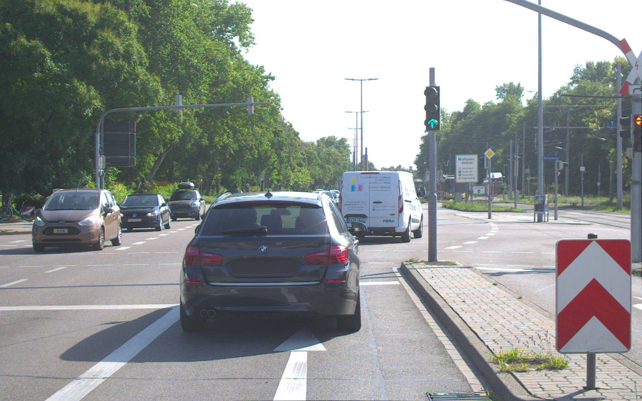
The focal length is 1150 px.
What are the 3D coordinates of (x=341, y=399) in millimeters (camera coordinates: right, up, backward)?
(160, -1435, -8161)

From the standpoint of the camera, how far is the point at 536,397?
769cm

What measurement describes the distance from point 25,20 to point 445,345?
4840cm

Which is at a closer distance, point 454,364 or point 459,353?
point 454,364

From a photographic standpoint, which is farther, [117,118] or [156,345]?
[117,118]

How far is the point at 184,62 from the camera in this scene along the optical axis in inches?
2514

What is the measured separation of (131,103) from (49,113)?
22.3 ft

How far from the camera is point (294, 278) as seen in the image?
1069cm

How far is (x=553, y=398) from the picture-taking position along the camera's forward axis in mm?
7585

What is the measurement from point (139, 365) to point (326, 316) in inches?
73.2

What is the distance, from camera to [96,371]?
9.46 m

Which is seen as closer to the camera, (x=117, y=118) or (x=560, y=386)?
(x=560, y=386)

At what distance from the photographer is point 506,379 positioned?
330 inches

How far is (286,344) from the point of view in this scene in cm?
1105

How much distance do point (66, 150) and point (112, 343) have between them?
49.6 m

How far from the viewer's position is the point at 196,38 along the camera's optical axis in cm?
6413

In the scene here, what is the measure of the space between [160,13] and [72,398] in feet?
186

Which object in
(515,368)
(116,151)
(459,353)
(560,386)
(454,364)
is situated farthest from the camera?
(116,151)

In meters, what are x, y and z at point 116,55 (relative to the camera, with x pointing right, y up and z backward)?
(-9.87, 6.84, -55.95)

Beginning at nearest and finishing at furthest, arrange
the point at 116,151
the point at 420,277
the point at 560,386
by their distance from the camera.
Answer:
the point at 560,386 < the point at 420,277 < the point at 116,151

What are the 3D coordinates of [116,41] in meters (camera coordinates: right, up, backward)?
(-9.93, 7.58, -56.28)

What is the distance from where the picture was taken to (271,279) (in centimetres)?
1074

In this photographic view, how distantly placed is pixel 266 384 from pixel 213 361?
1.46 m
